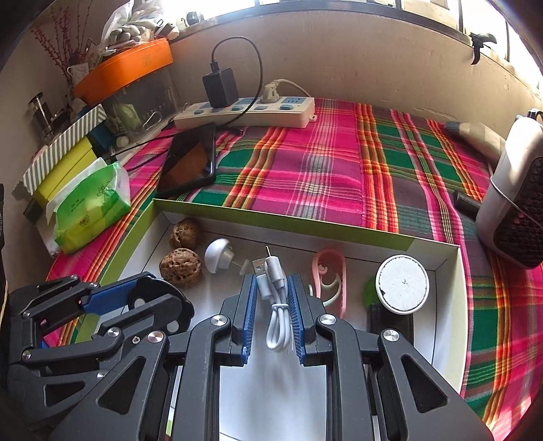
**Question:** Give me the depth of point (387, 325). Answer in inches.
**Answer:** Estimated at 3.5 in.

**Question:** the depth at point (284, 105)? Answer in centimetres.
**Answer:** Its depth is about 25.9 cm.

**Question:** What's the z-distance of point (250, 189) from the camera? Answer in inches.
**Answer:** Around 7.8 in.

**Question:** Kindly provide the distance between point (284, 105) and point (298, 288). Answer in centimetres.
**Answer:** I get 25.8 cm.

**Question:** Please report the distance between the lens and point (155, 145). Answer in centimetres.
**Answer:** Roughly 32.4 cm.

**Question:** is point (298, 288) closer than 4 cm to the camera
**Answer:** No.

